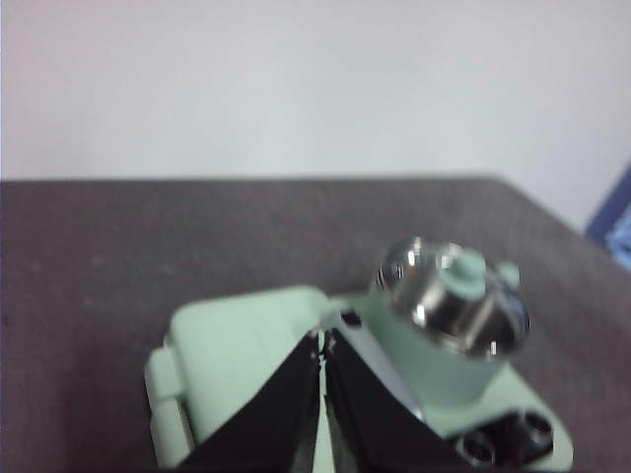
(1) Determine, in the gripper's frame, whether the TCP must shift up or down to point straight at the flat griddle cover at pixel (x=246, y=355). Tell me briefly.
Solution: Move down.
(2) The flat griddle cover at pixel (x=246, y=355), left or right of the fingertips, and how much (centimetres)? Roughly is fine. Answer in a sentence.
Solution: Centering the tool tip on the flat griddle cover at pixel (x=246, y=355) calls for a sideways translation of 7 centimetres left.
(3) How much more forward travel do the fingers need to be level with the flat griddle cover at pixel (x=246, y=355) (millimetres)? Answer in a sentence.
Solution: The forward distance from the fingertips along the gripper's pointing direction to the flat griddle cover at pixel (x=246, y=355) is 226 millimetres.
